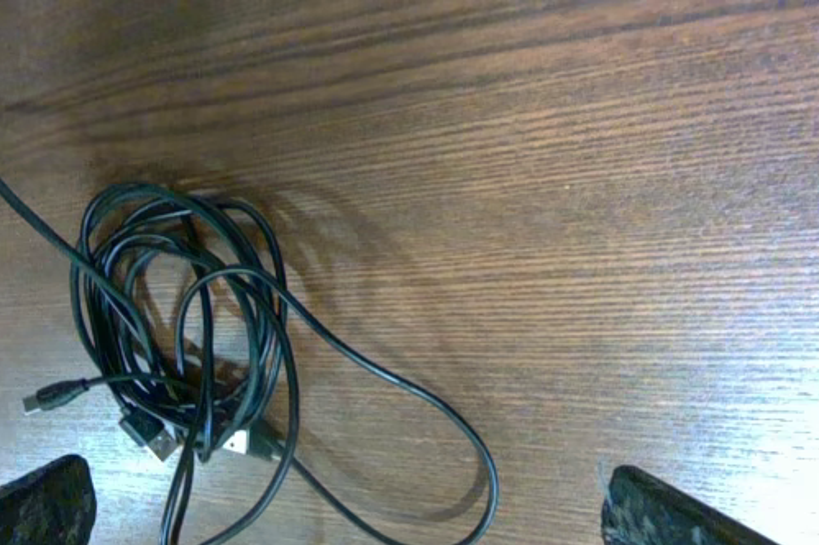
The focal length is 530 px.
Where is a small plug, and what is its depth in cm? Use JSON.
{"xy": [145, 427], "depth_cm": 25.3}
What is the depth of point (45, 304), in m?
0.28
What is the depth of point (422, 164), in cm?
19.3
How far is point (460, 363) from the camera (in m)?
0.20
